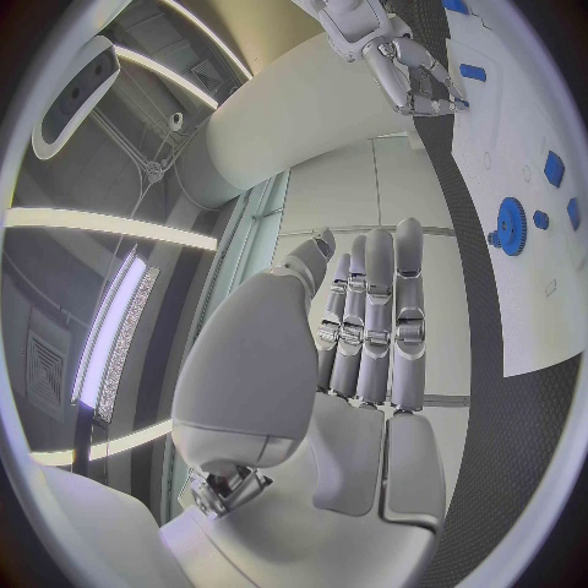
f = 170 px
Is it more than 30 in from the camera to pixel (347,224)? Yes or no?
Yes
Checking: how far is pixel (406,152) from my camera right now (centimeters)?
About 111.1 cm.
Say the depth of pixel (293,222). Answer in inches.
Estimated at 56.1 in.
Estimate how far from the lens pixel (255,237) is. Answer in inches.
The camera is 76.6 in from pixel (255,237).
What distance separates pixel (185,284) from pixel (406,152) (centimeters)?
Approximately 239.4 cm.
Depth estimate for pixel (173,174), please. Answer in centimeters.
It's 142.0 cm away.
